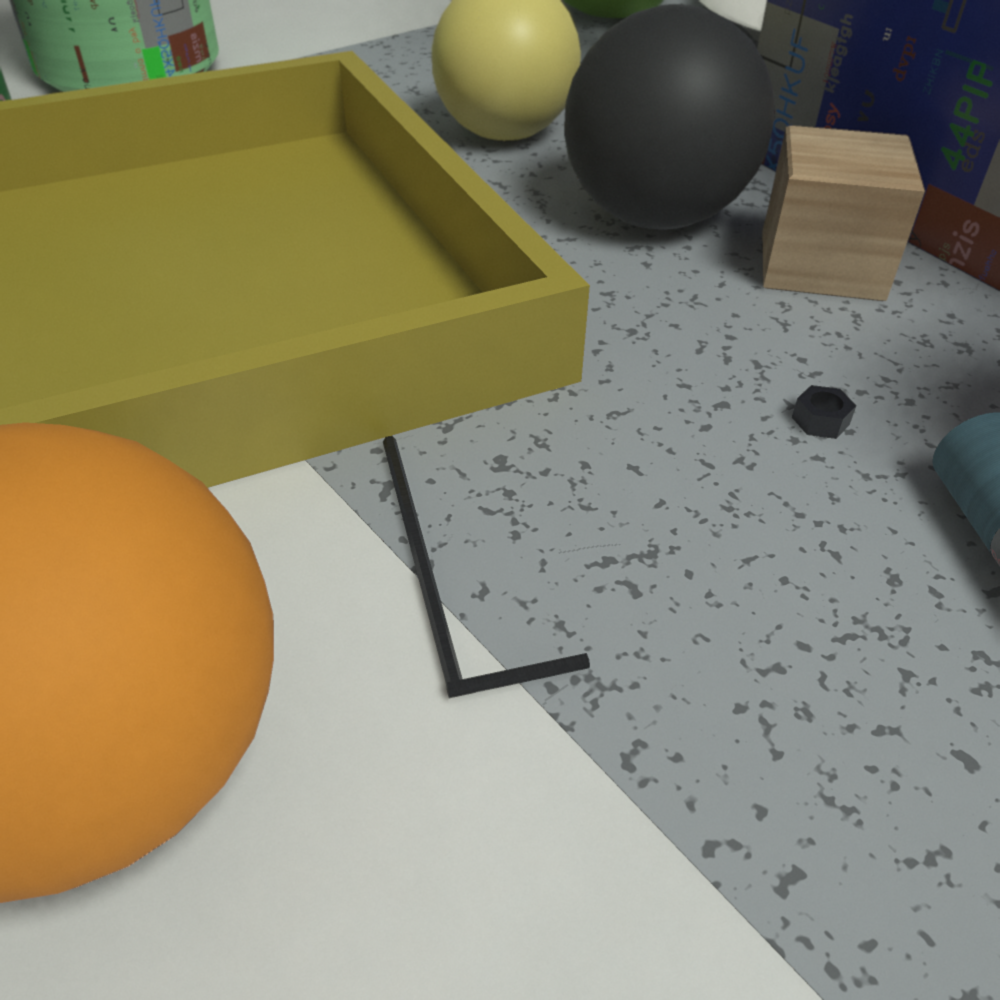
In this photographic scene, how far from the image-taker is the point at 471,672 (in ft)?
0.604

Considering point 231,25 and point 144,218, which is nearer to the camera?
point 144,218

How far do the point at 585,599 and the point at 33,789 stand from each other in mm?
113

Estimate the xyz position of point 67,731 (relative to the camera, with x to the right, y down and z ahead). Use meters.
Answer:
(-0.054, 0.029, 0.115)

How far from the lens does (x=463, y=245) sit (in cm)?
28.3

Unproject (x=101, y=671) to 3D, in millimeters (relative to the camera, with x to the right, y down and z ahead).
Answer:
(-51, 22, 117)

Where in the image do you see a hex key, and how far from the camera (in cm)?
(437, 611), 19.1 cm

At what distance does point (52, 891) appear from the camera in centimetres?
13.0

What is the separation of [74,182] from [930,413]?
0.294 m

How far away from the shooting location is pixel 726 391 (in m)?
0.250

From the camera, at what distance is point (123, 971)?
0.143 m

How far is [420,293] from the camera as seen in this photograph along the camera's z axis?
0.916 ft

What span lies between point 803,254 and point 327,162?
177 mm

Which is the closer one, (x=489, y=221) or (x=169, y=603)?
(x=169, y=603)

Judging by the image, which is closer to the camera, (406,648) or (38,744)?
(38,744)

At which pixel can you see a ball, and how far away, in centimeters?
[505, 64], 32.6 centimeters

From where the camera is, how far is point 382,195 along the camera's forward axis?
0.325 m

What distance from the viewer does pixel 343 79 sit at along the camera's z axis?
34.7 cm

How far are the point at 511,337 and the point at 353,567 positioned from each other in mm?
72
